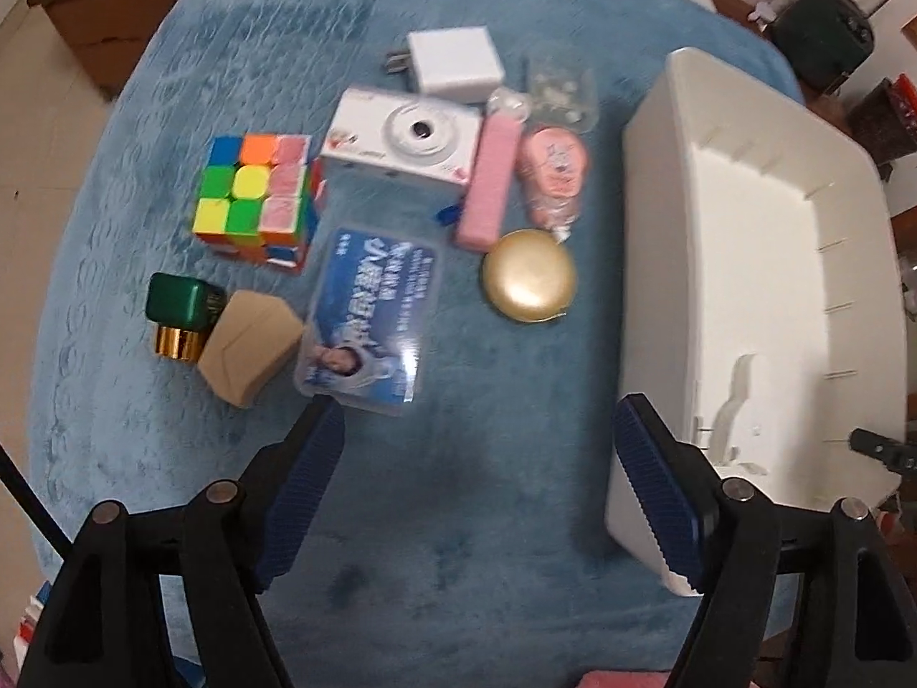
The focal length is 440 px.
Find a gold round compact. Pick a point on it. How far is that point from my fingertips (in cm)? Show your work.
Where the fingertips would meet: at (475, 401), depth: about 13.1 cm
Gold round compact: at (529, 276), depth: about 24.5 cm
Ahead = object depth - fingertip depth = 24.5 - 13.1 = 11.4 cm
Right of the fingertips: about 3.0 cm
Down from the fingertips: about -4.0 cm
Distance = sqrt(ahead^2 + right^2 + down^2) = sqrt(11.4^2 + 3.0^2 + (-4.0)^2) = 12.4 cm
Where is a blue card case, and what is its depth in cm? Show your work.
Position in the image: (370, 323)
Edges: (349, 406), (390, 234)
Size in pixels = sqrt((390 - 349)^2 + (406 - 234)^2) = 177 px
True size: about 8.7 cm
Distance from the camera = focal length * true size / size in pixels = 440 * 8.7 / 177 = 21.6 cm
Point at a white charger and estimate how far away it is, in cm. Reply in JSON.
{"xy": [452, 61], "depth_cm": 25.8}
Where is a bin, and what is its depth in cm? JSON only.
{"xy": [660, 237], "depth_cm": 22.4}
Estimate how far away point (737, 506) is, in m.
0.065
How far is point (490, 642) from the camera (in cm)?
20.3
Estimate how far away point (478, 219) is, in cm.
24.4
